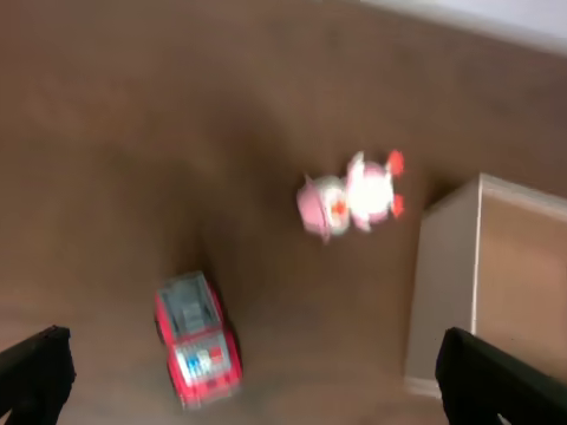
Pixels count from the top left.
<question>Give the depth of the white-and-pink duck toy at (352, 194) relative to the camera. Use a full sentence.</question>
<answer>The estimated depth of the white-and-pink duck toy at (352, 194) from the camera is 15.8 inches.</answer>
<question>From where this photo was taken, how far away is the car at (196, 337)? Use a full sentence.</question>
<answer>The distance from the camera to the car at (196, 337) comes out to 11.5 inches.</answer>
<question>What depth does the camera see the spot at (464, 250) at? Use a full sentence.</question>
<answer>From the lens, the spot at (464, 250) is about 13.9 inches away.</answer>
